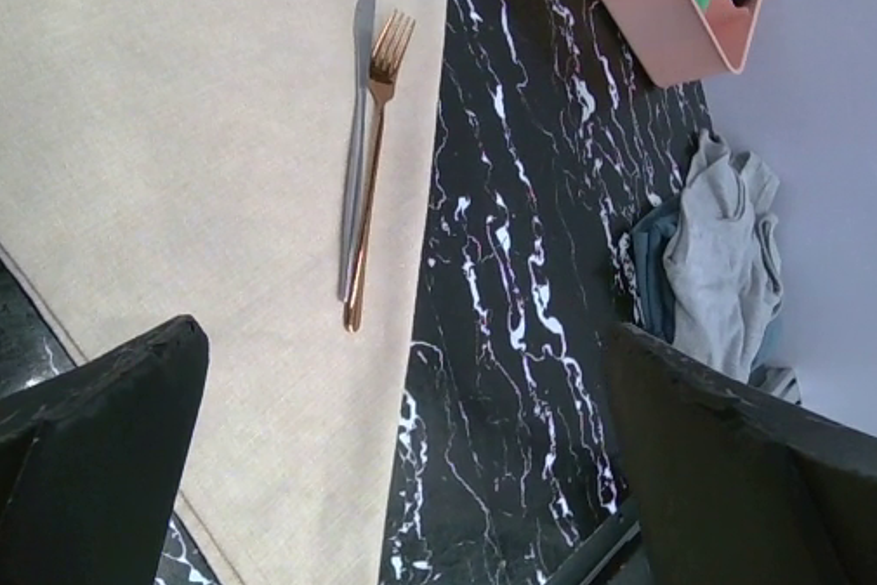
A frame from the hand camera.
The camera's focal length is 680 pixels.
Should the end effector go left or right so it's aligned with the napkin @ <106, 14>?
left
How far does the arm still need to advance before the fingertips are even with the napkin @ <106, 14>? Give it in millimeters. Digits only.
224
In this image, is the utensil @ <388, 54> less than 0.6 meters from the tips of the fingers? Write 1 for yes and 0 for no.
1
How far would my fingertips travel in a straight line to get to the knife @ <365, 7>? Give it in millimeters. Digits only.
356
